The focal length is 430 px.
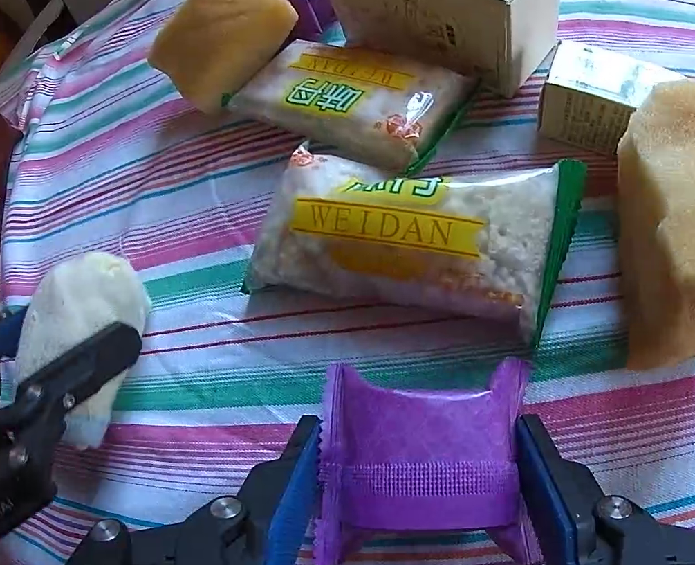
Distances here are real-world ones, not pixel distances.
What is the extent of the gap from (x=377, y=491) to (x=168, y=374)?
111 millimetres

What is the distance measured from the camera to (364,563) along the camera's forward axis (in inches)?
4.58

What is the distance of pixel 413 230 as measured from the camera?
0.12 metres

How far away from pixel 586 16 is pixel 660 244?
0.566ft

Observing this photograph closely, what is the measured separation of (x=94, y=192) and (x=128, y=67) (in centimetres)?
13.1

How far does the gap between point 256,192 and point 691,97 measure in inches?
6.68

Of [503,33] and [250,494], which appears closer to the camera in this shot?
[250,494]

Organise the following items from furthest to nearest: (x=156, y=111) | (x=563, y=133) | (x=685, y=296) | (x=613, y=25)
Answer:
(x=156, y=111) → (x=613, y=25) → (x=563, y=133) → (x=685, y=296)

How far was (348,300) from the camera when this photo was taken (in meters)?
0.15

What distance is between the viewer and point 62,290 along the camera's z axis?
0.15 m

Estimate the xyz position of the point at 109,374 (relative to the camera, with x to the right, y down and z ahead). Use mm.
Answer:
(-96, 34, 147)

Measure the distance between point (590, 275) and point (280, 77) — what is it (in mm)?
158

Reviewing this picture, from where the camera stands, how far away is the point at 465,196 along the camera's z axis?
0.393 feet

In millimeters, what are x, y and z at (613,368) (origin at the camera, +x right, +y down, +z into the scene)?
(83, 26, 113)

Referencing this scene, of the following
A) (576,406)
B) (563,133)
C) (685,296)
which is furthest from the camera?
(563,133)

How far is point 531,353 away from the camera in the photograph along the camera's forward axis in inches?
4.87

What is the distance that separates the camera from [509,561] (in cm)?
10.3

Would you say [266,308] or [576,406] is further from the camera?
[266,308]

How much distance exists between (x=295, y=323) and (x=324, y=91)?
98mm

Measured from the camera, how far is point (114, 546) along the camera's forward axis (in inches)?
2.47

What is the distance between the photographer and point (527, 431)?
0.307ft

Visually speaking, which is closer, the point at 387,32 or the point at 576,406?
the point at 576,406

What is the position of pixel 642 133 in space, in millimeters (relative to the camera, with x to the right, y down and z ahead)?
(80, -44, 93)
